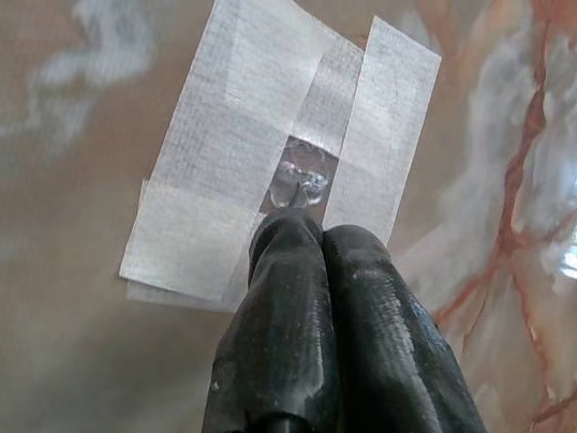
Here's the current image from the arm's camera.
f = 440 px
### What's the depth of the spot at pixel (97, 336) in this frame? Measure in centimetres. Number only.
11.9

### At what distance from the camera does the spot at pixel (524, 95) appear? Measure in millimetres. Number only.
186

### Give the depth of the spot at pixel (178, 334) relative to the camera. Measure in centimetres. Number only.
13.2

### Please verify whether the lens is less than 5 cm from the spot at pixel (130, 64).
No

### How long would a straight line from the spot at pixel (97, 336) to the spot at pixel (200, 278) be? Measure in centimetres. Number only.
3.3

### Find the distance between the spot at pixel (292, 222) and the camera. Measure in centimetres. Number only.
9.2

